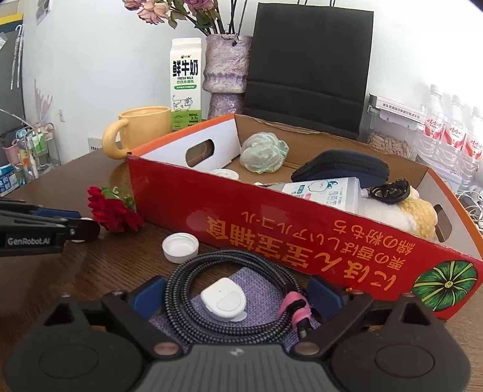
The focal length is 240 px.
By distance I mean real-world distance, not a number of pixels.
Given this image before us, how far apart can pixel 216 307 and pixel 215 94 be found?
0.516 metres

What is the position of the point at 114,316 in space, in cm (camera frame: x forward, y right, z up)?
(6.4, -4.2, -3.9)

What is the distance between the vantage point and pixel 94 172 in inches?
13.11

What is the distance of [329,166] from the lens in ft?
0.625

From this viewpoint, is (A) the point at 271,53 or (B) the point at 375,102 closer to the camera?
(B) the point at 375,102

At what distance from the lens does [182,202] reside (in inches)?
7.42

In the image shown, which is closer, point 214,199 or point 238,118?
point 214,199

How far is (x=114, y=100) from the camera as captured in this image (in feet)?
2.864

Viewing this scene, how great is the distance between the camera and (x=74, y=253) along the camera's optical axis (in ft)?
0.580

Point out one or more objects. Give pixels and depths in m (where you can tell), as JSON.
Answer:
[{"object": "coiled black braided cable", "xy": [186, 298]}, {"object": "white printed packet", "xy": [324, 191], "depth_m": 0.171}, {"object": "purple woven cloth", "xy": [257, 283], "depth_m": 0.166}, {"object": "dark zipped pouch", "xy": [342, 170], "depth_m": 0.182}]

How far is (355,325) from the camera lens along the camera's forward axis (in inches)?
2.54

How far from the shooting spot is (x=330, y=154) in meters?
0.192

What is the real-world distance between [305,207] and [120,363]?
13.0cm

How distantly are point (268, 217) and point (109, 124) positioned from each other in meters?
1.064

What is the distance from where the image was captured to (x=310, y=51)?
40.3cm

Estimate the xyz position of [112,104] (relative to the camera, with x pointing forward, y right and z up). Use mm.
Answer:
(893, -561, 421)

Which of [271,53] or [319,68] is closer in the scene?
[319,68]

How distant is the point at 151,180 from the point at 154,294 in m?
0.112
